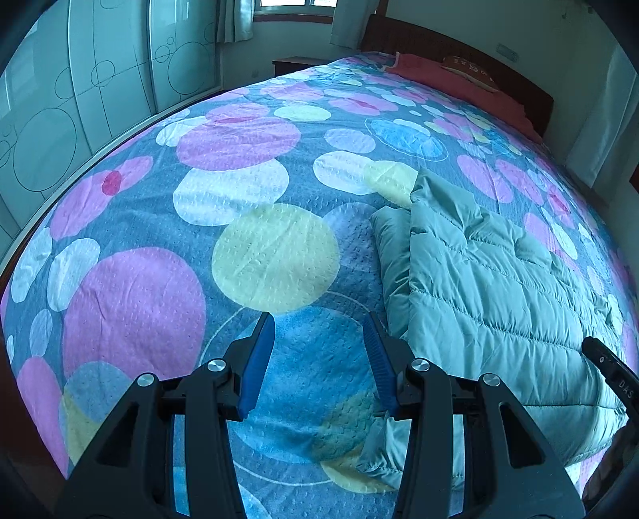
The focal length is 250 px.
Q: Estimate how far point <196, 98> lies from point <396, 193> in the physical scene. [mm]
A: 2260 mm
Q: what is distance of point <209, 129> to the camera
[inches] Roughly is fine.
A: 12 in
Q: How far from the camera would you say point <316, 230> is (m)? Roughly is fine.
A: 0.22 m
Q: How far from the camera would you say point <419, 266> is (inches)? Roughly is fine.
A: 6 in
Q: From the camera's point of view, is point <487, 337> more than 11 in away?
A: Nope
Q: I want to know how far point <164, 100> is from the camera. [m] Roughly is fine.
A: 1.35 m
